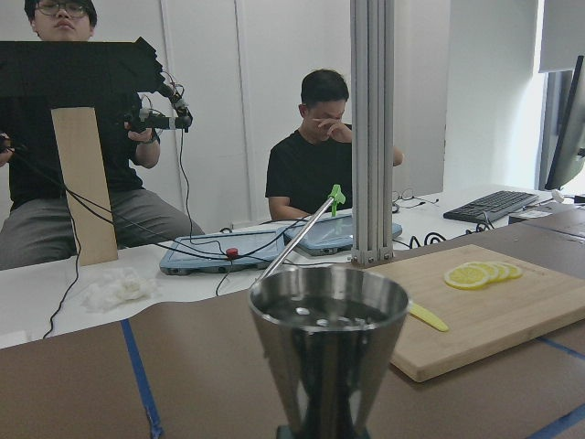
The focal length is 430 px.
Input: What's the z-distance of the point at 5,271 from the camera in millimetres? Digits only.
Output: 1075
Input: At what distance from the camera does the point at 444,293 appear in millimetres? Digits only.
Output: 554
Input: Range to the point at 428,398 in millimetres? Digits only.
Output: 384
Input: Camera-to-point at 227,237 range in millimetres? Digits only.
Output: 1167
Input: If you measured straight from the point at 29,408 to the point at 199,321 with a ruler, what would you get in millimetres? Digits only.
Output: 202
